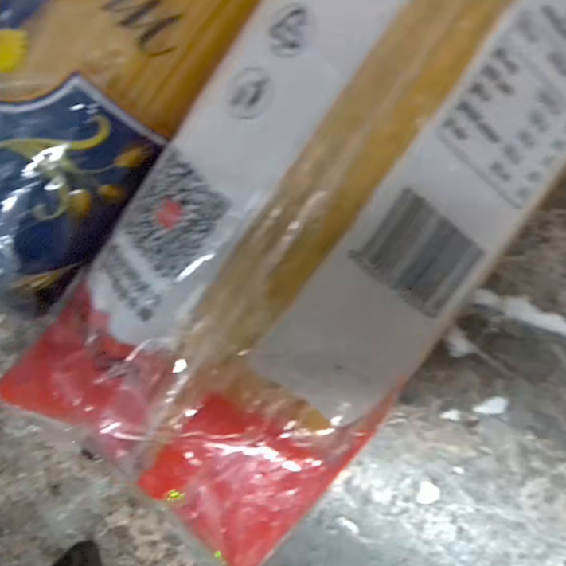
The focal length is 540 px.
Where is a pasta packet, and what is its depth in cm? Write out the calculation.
Location: (337, 197)
Endpoints: (260, 4), (537, 205)
Apparent size = sqrt((537 - 260)^2 + (205 - 4)^2) = 342 px
Physical size: about 7.5 cm
Distance from the camera = focal length * physical size / apparent size = 540 * 7.5 / 342 = 11.8 cm
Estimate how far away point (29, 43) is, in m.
0.124
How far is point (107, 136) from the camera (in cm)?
12.8
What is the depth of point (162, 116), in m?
0.130
